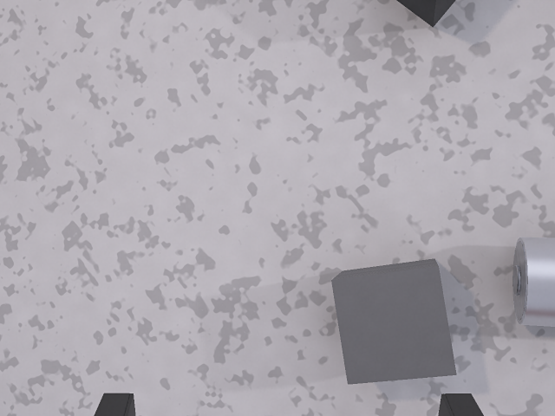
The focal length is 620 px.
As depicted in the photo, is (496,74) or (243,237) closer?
(496,74)

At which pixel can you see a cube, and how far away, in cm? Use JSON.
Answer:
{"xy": [393, 322], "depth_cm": 22.6}

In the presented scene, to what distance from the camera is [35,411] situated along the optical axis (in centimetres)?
30.0

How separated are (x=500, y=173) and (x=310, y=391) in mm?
122

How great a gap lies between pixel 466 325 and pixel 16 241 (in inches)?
8.47

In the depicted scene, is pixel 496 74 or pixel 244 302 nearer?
pixel 496 74

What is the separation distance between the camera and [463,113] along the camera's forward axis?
259 mm

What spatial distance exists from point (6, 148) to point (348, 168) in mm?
171

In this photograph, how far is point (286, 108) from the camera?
275mm

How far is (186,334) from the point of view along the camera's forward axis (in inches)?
11.18

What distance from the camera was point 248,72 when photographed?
27.9 centimetres

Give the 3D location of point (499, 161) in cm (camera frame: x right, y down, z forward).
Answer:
(9.0, -1.9, 25.6)

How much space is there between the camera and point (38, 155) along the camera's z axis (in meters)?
0.301

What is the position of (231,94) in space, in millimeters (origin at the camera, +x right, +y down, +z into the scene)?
(-21, -52, 280)

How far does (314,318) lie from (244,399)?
0.049 metres

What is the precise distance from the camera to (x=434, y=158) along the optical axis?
10.29 inches

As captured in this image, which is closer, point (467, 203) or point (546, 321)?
point (546, 321)

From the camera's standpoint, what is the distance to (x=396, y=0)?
26.5 centimetres
